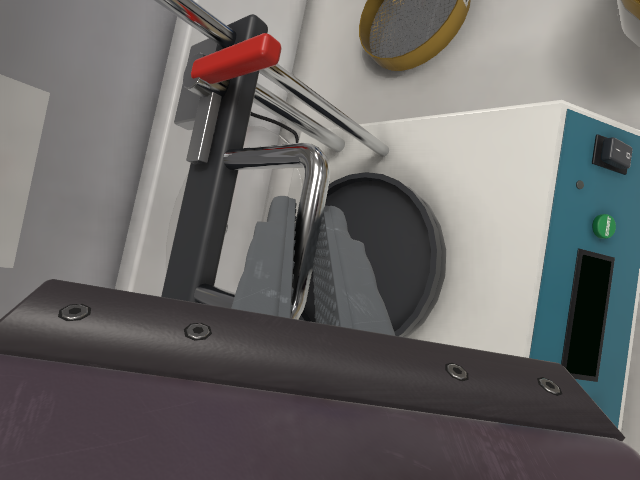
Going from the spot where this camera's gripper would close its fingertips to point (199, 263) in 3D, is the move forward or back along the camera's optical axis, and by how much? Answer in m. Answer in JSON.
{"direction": "forward", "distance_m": 0.025}

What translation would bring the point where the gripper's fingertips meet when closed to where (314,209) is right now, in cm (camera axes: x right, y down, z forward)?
(0.6, -0.5, -1.9)

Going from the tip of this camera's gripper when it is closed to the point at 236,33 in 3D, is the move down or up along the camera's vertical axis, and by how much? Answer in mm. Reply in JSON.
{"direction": "up", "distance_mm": 118}

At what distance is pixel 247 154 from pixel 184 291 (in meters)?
0.09

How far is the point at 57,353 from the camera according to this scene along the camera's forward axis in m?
0.06

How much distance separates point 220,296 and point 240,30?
0.16m

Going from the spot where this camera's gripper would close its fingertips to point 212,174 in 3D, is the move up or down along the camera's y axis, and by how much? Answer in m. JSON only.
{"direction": "up", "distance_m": 0.030}

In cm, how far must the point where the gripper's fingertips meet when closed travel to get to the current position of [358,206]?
18.9

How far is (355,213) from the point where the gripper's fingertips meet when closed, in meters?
0.19

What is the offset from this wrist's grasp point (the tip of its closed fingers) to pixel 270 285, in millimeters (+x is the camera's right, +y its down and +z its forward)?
(-6, 21, -81)

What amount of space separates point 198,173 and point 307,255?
10.4 cm

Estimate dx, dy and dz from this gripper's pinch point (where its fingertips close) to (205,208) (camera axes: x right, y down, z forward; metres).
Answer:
(-0.058, -0.010, 0.029)

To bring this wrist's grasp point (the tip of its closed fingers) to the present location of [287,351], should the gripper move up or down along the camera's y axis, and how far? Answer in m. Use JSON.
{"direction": "down", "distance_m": 0.029}

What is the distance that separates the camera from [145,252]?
1.620ft

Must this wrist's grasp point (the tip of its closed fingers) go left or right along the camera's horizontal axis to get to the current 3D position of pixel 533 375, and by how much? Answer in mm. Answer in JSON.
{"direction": "right", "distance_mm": 53}

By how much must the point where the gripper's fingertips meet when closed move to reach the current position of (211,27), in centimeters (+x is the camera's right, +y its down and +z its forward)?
(-5.5, -11.5, 2.9)

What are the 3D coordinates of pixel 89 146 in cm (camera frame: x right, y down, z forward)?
(-29.6, -12.0, 47.5)

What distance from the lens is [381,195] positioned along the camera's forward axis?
0.35m

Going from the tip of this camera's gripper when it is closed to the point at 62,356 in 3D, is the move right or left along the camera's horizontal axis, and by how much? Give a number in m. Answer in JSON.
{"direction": "left", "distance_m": 0.030}

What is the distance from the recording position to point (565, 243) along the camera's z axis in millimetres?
280
